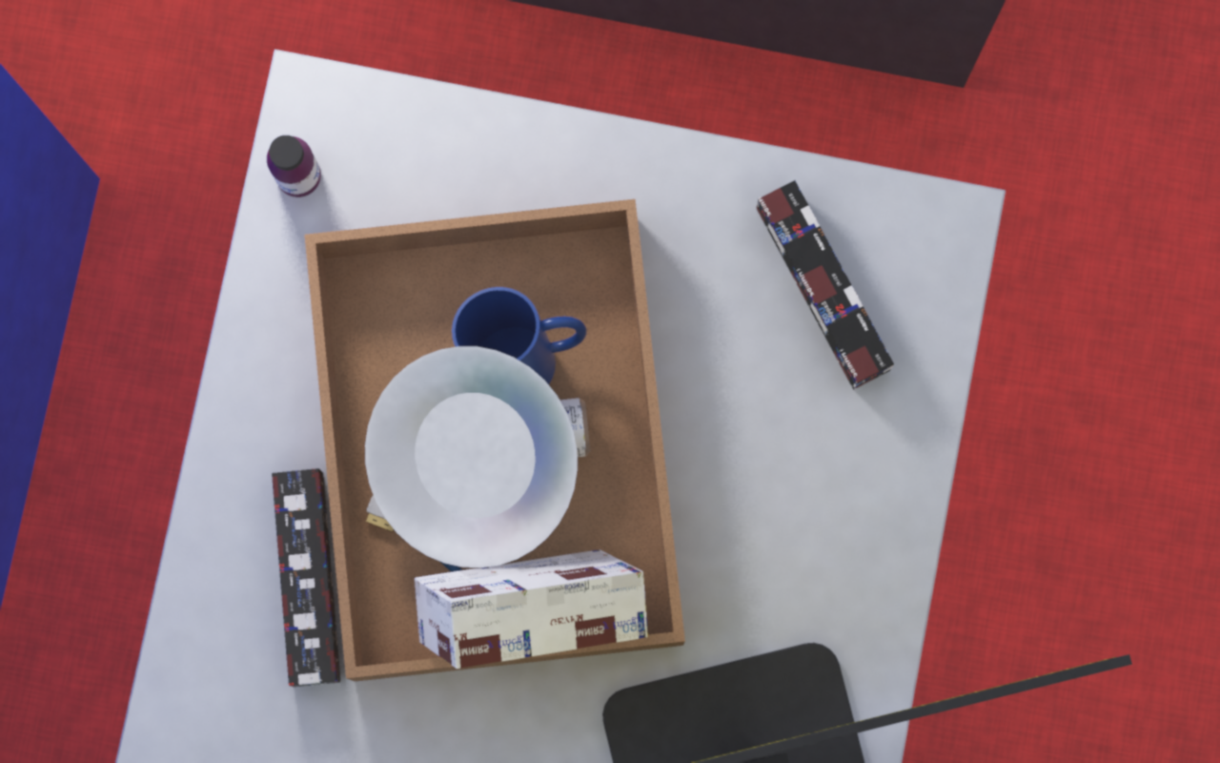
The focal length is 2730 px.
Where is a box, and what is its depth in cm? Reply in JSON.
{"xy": [306, 578], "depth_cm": 245.2}
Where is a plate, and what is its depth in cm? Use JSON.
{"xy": [471, 457], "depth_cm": 242.9}
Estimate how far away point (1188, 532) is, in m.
3.383
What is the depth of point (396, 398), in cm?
243.1
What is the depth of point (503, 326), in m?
2.509
